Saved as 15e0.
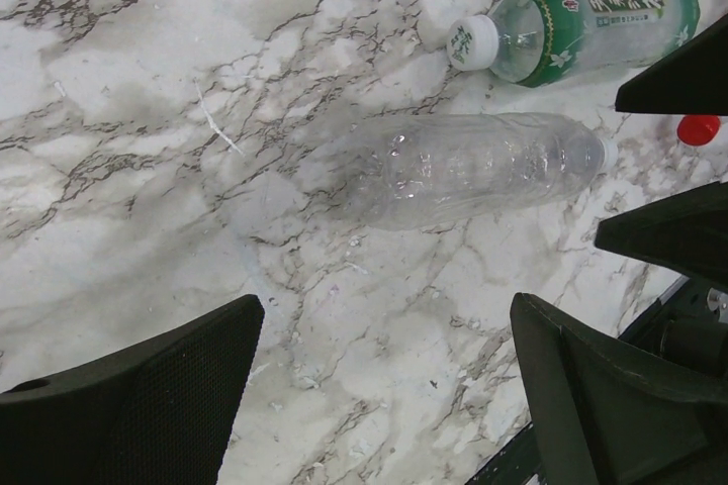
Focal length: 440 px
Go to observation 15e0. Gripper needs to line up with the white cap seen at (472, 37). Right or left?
right
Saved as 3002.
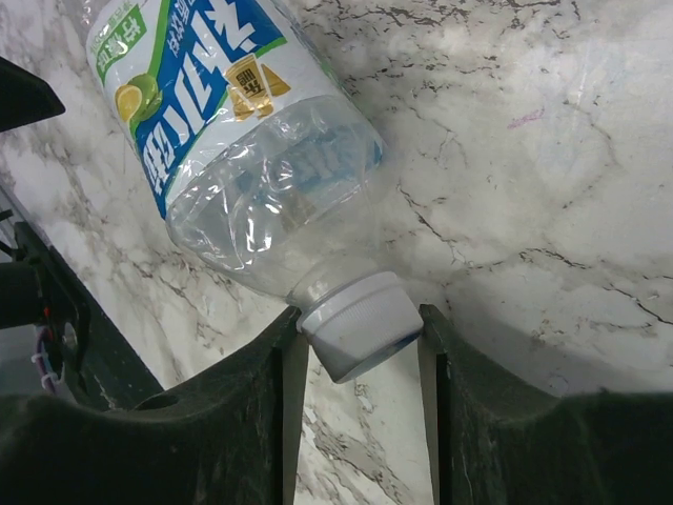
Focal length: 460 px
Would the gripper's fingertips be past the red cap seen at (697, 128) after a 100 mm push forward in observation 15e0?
no
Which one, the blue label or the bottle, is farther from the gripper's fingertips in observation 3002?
the blue label
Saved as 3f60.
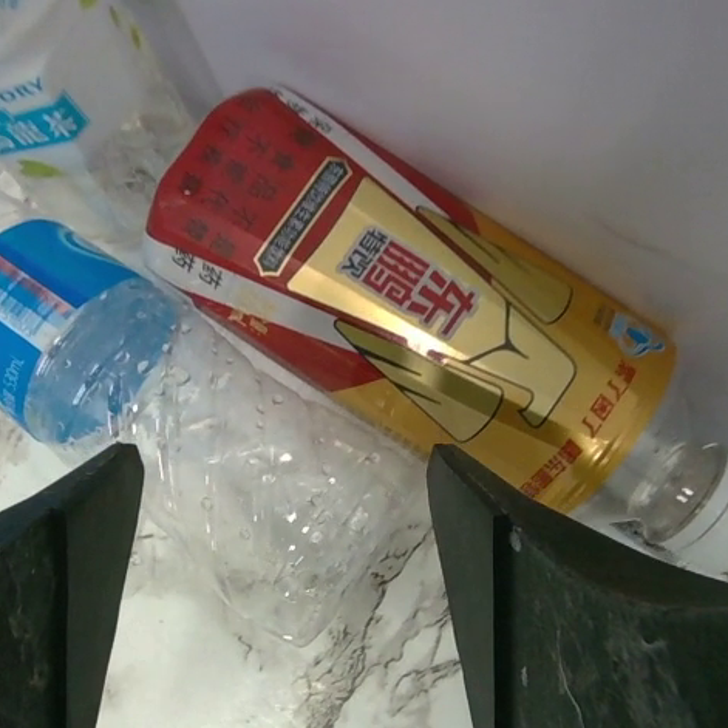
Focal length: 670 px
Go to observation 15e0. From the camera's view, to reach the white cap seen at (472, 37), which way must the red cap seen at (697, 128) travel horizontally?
left
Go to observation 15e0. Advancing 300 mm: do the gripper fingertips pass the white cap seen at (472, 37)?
yes
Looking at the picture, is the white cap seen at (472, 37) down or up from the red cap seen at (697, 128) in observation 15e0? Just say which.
up
